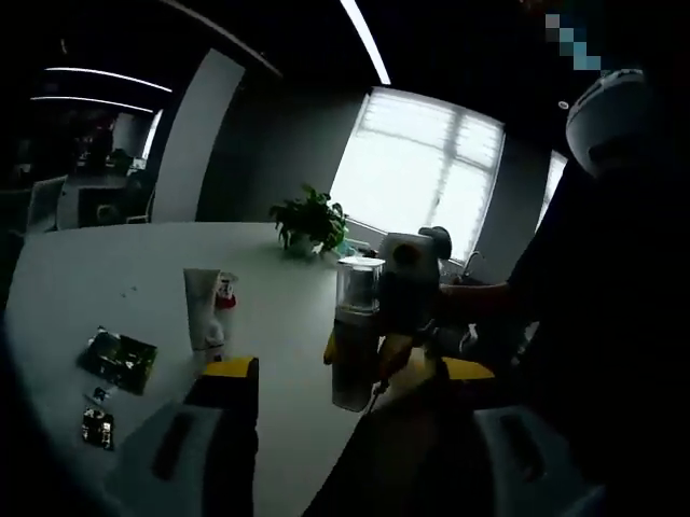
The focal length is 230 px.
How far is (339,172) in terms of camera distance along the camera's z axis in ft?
8.723

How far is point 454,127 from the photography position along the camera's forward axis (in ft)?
6.961

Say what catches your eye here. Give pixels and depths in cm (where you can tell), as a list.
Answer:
- window (426, 167)
- potted plant (308, 221): 110.5 cm
- white tube (202, 310): 29.8 cm
- green packet (120, 359)
- red collar (224, 306): 33.3 cm
- table (129, 268)

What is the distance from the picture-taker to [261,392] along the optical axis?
323 millimetres

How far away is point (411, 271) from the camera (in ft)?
0.780

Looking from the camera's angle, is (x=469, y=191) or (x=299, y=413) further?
(x=469, y=191)

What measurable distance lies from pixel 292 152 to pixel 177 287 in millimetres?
2694

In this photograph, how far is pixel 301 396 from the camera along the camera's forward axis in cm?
34.8

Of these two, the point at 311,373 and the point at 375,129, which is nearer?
the point at 311,373

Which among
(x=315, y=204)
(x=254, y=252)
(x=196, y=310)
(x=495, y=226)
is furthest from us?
(x=495, y=226)

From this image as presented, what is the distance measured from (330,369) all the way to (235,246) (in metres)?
0.765

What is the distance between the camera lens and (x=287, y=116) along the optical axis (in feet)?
8.797

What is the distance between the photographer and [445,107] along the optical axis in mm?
2097

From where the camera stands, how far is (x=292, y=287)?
0.780 metres

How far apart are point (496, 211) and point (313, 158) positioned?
2.258 m

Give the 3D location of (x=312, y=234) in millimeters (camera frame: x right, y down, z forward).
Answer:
(-183, -121, 1100)

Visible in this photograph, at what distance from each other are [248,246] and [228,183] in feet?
8.989

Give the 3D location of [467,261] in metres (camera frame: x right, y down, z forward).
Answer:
(1.266, 0.024, 2.218)
